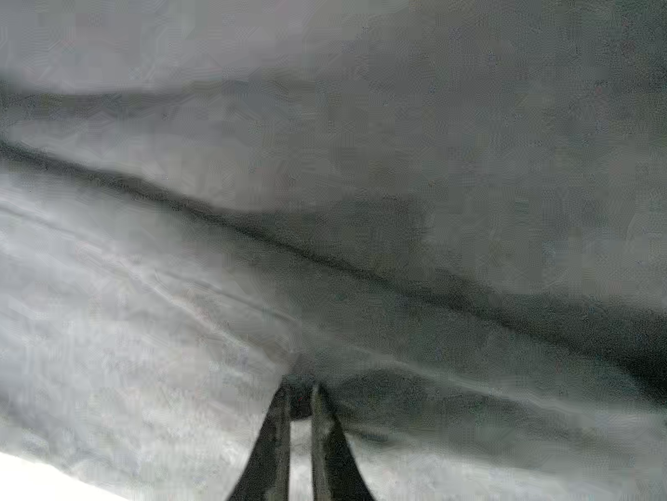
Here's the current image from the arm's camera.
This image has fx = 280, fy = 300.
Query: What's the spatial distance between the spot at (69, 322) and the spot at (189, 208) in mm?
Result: Approximately 60 mm.
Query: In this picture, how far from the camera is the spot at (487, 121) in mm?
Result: Approximately 72 mm.
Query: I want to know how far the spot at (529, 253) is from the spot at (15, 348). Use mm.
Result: Approximately 172 mm.
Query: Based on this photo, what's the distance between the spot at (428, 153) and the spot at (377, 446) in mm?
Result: Approximately 82 mm.
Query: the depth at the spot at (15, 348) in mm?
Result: Approximately 91 mm.
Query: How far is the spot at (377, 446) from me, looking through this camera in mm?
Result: Approximately 91 mm.
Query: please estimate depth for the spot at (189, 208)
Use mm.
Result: Approximately 80 mm.
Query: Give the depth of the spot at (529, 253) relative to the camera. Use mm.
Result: Approximately 79 mm.
